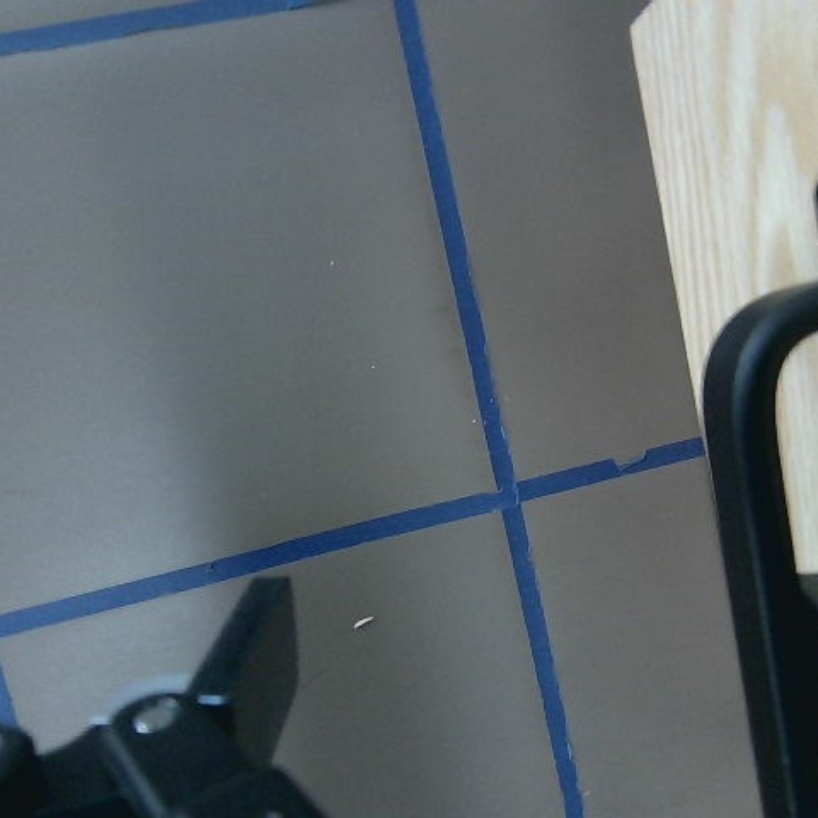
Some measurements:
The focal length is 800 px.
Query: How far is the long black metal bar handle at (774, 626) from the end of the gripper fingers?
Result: 4.7 cm
